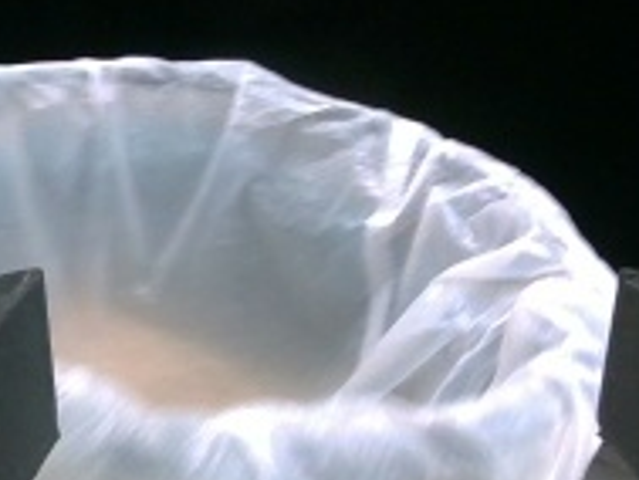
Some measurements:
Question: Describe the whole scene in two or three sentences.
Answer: A round, open container is lined with a thin, whitish, translucent plastic bag that is folded and wrinkled around the rim. Dark gripper parts show at the left and right edges, and the background is almost entirely black. No objects can be made out inside the visible part of the container.

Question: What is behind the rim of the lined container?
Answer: A dark, nearly black background is behind the rim.

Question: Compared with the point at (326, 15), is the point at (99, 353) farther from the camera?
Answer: no

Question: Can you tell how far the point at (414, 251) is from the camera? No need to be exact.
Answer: about 12 inches

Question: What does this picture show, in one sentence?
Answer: It shows a close view of an open bin-like container lined with a wrinkled, translucent white plastic bag, with dark gripper parts at the sides.

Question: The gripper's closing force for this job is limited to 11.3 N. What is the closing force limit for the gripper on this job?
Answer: The closing force limit is 11.3 N.

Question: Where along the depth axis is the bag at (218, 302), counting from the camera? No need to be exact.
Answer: about 14 inches

